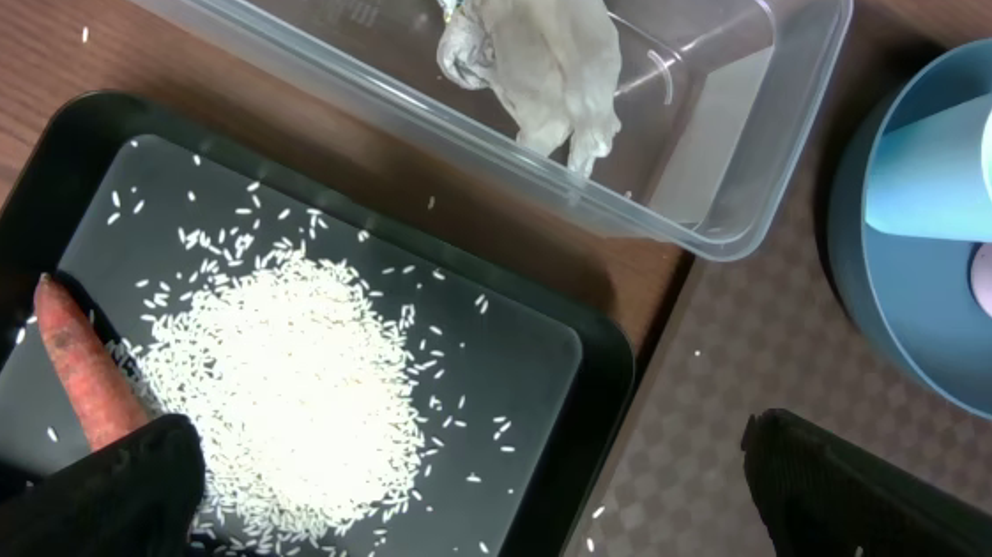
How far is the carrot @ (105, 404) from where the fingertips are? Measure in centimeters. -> 21.6 centimeters.
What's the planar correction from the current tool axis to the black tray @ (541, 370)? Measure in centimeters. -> Right by 3.8 centimeters and down by 11.9 centimeters.
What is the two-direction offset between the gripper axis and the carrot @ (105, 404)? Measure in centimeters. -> Left by 15.4 centimeters and down by 9.7 centimeters.
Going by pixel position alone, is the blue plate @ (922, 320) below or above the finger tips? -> Above.
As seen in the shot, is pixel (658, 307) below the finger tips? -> Nope.
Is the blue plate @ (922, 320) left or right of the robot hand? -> Right.
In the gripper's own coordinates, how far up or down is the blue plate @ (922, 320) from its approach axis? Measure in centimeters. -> Down by 11.9 centimeters.
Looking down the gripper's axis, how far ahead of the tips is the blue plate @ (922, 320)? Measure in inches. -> 8.3 inches.
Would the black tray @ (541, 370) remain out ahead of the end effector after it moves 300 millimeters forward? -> Nope.
